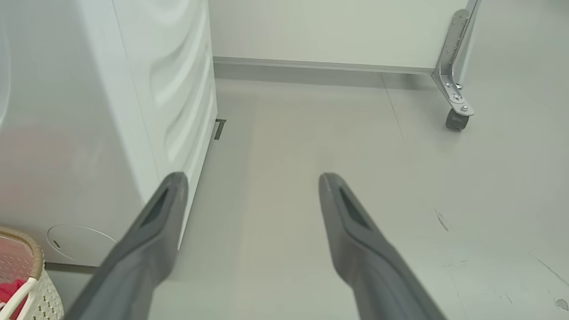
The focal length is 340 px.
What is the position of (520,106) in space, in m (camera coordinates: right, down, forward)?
(0.586, -0.133, 0.929)

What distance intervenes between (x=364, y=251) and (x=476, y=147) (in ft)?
2.623

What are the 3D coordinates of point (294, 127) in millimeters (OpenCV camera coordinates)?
(17, -77, 815)

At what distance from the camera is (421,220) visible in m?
0.613

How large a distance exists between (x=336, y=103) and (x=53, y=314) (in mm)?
752

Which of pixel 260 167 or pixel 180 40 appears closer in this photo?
pixel 180 40

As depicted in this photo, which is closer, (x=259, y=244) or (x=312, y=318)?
(x=312, y=318)

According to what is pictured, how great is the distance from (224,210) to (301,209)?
0.456 ft

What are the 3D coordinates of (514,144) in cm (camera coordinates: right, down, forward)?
(49.1, -3.2, 79.6)

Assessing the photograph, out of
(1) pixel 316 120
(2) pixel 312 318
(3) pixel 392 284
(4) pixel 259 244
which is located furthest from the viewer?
(1) pixel 316 120

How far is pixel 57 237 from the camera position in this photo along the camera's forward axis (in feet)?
1.316

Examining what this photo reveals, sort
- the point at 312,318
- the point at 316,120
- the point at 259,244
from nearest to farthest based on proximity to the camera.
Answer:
the point at 312,318 → the point at 259,244 → the point at 316,120

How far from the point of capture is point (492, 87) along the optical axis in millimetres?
1005

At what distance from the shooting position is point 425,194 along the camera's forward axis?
664mm

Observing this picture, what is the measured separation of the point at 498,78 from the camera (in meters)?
1.055

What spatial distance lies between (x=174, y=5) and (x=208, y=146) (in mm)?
315

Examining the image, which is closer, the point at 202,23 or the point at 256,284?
the point at 256,284

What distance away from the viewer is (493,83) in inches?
40.36

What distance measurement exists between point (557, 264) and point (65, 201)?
0.713m

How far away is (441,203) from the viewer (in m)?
0.647

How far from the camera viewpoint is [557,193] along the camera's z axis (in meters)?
0.685

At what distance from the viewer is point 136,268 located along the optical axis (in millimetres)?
69

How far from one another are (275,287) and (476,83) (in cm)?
85.8
